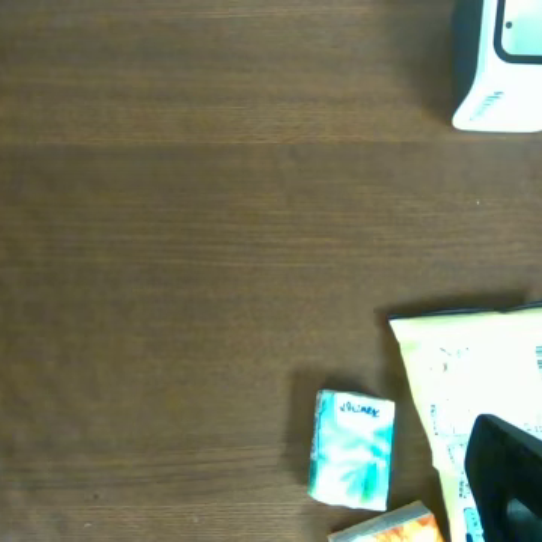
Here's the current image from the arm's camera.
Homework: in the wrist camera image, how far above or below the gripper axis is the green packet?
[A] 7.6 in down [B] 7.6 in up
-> A
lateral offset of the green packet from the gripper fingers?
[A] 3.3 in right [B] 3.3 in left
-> A
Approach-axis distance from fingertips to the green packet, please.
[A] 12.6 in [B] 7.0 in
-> B
